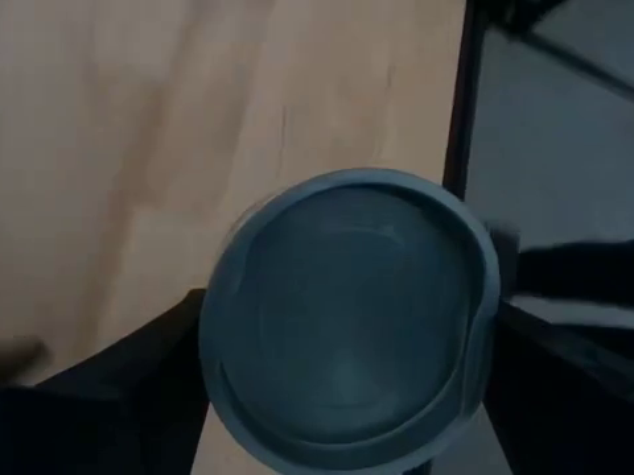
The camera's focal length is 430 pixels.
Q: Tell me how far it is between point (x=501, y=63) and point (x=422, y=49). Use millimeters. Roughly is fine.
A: 80 mm
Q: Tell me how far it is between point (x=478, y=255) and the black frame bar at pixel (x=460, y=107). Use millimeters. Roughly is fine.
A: 278 mm
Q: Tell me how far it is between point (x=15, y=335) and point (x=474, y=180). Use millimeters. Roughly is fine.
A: 311 mm
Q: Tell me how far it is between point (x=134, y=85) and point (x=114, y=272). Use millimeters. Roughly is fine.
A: 111 mm
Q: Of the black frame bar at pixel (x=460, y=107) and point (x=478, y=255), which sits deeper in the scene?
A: The black frame bar at pixel (x=460, y=107)
